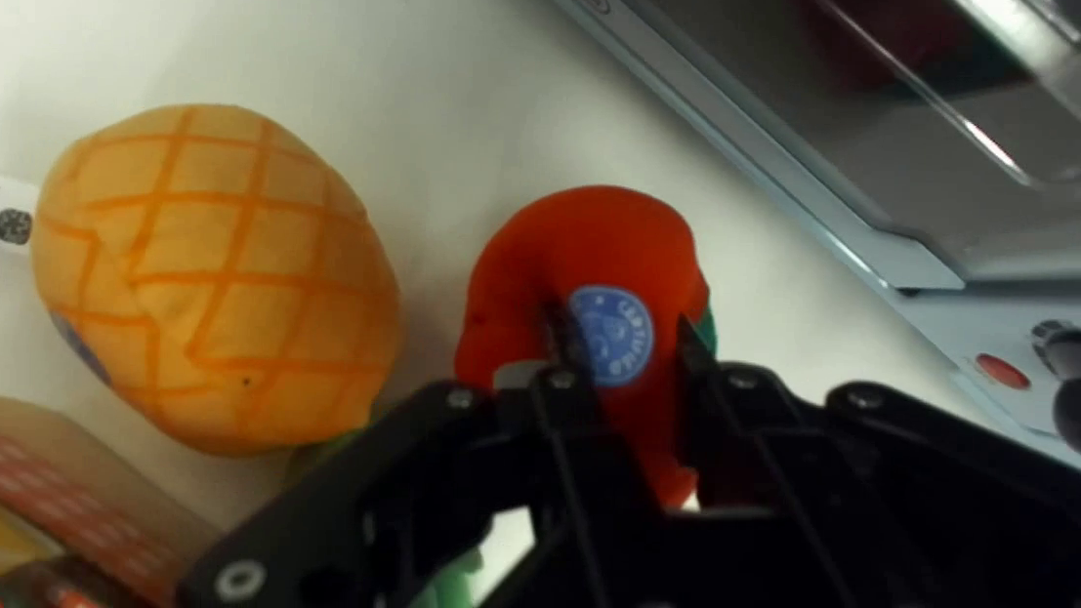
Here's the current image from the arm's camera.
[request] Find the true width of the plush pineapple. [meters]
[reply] 0.077
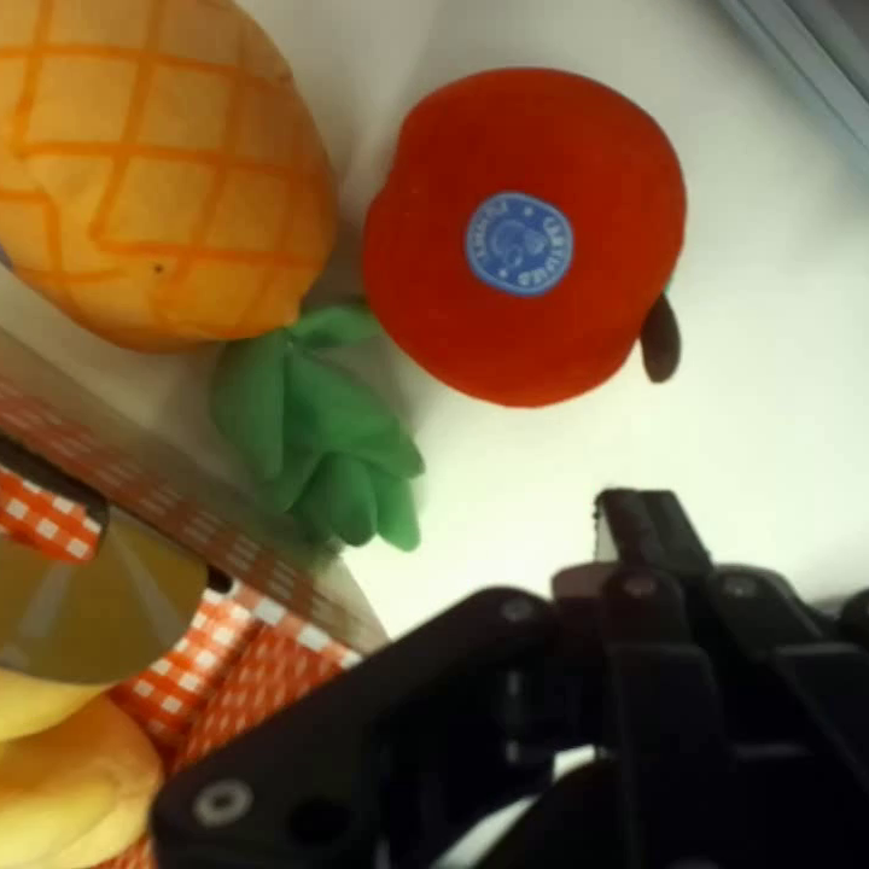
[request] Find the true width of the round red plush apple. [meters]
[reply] 0.070
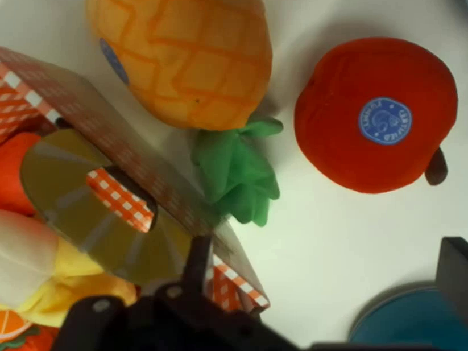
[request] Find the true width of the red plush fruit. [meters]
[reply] 0.070
